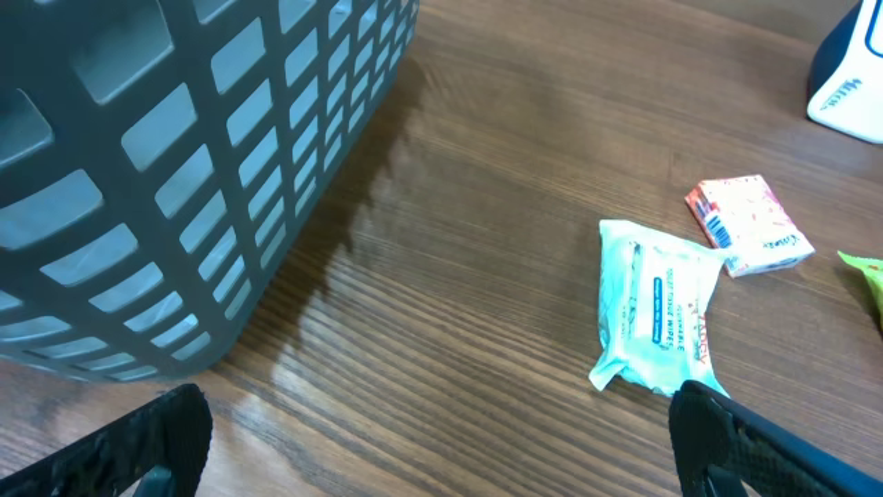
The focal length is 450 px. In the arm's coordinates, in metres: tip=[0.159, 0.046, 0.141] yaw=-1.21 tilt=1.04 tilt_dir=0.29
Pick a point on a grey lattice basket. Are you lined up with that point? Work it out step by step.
Grey lattice basket: at (188, 105)
Spot straight below the gripper: (401, 484)
Gap right in the image ≈ -0.074 m
Gap up in the image ≈ 0.078 m
Image right, in the arm's axes = (cos(yaw), sin(yaw)) = (cos(-1.21), sin(-1.21)) = (0.353, -0.936)
Image up, in the arm's axes = (-sin(yaw), cos(yaw)) = (0.936, 0.353)
Move = gap right · image right + gap up · image up = -0.074 · (0.353, -0.936) + 0.078 · (0.936, 0.353) = (0.047, 0.097) m
Goal = tip + move = (0.159, 0.046) + (0.047, 0.097) = (0.206, 0.143) m
Length of the move = √(0.047² + 0.097²) = 0.108 m
Lined up (within 0.02 m)? 0.108 ≥ 0.02, so no
